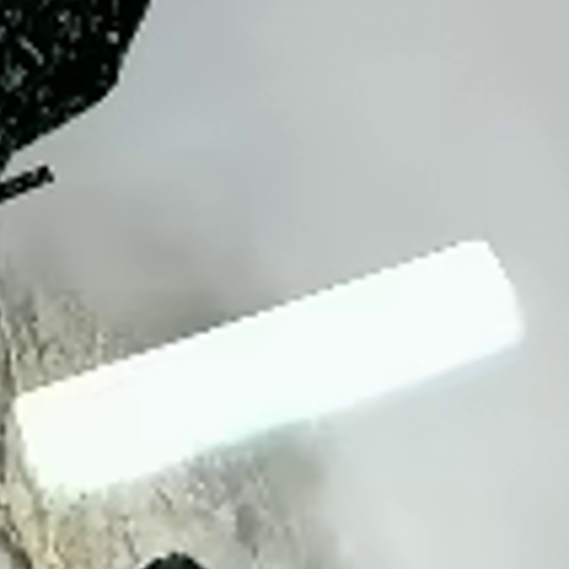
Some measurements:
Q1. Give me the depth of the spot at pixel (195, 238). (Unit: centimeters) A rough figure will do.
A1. 59 centimeters

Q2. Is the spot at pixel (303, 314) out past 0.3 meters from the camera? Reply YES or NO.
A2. YES

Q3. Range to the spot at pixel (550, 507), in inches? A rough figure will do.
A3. 21 inches

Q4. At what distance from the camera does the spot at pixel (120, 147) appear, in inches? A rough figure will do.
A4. 24 inches

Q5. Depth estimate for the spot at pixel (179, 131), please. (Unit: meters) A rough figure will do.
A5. 0.62 meters

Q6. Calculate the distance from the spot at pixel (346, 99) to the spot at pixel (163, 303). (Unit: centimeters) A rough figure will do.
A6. 14 centimeters

